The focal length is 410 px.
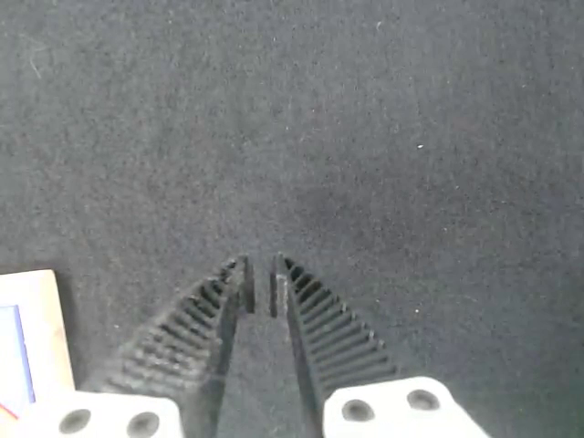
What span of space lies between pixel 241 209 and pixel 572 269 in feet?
0.407

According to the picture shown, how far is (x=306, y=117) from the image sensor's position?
155 millimetres

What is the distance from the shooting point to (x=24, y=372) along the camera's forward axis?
0.152 meters

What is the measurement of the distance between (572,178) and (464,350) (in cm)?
7.4

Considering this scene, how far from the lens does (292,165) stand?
0.156m

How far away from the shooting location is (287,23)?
0.502ft

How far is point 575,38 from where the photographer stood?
0.149 meters

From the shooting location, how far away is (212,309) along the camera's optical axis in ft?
0.344

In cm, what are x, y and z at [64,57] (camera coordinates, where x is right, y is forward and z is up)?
(-8.4, 15.7, 5.9)

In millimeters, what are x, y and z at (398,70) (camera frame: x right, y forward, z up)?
(41, 152, 52)

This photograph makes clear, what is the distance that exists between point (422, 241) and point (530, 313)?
4.8 centimetres

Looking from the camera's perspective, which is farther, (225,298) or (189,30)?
(189,30)

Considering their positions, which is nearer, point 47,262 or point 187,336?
point 187,336

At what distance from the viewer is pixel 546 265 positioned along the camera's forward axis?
6.00 inches

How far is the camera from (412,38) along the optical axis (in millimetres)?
151

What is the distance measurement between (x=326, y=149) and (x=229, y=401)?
0.340 ft

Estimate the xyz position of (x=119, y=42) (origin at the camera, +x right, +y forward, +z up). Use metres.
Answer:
(-0.063, 0.156, 0.064)

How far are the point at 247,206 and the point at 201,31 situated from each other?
0.220ft

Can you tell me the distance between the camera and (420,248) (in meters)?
0.155

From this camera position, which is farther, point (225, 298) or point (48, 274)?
point (48, 274)

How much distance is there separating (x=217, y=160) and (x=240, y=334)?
0.220ft
